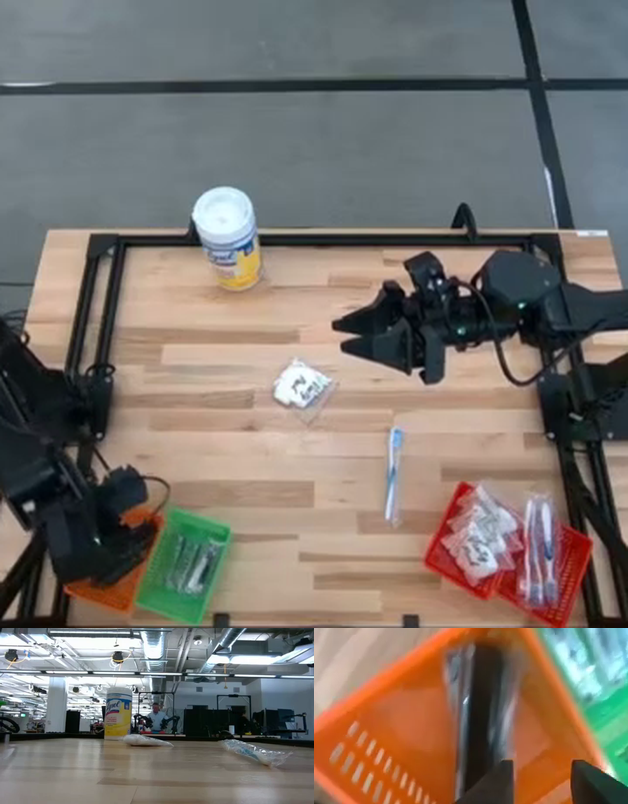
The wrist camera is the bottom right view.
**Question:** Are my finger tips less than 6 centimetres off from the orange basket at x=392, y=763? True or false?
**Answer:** false

